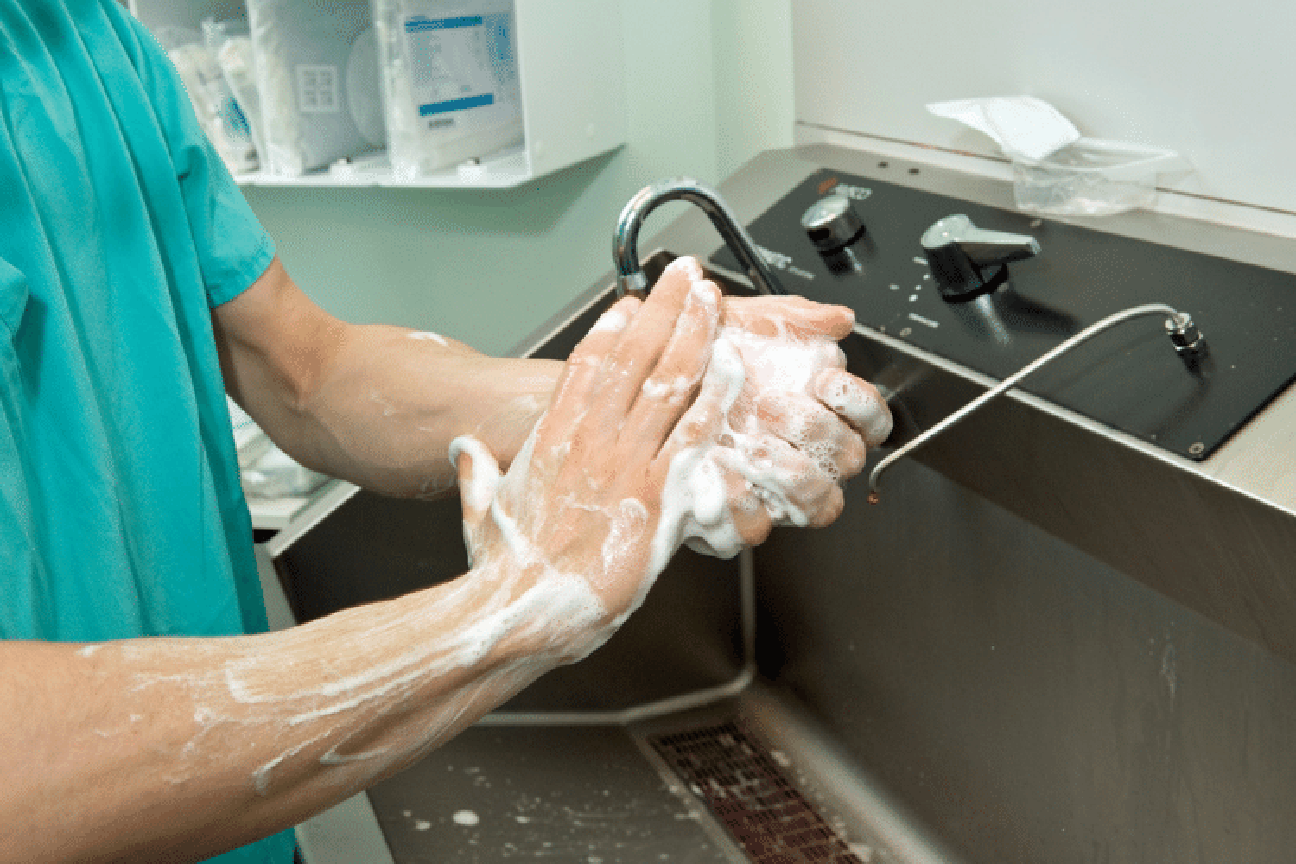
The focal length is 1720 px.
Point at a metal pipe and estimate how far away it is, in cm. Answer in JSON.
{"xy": [1174, 330], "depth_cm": 99.3}
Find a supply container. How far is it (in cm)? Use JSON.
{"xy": [1092, 178], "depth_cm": 116.4}
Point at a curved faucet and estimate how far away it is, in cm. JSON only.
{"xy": [711, 209], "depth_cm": 118.6}
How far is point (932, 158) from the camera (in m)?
1.354
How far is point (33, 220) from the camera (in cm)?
99.3
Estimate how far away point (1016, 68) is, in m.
1.251
